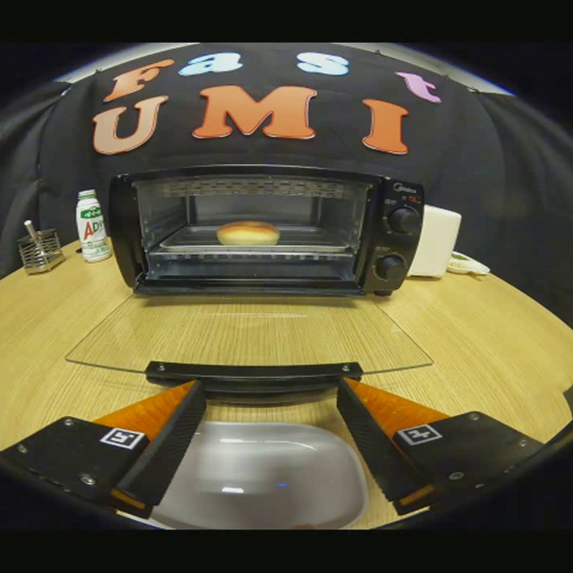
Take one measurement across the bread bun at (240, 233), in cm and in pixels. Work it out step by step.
True size ~ 8.0 cm
Endpoints: (216, 233), (279, 233)
Apparent size = 279 - 216 = 63 px
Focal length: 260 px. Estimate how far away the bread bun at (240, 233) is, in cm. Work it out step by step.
Distance = focal length * true size / apparent size = 260 * 8.0 / 63 = 33.0 cm
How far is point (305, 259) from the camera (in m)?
0.305
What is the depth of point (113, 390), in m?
0.175
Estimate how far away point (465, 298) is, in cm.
35.8
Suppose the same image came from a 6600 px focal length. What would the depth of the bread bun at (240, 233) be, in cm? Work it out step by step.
Distance = focal length * true size / apparent size = 6600 * 8.0 / 63 = 838.1 cm
